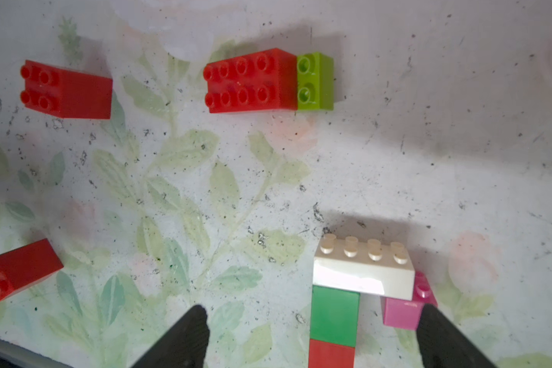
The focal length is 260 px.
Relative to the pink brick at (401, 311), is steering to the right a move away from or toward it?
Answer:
toward
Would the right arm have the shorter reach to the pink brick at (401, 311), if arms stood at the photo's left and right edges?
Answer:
yes
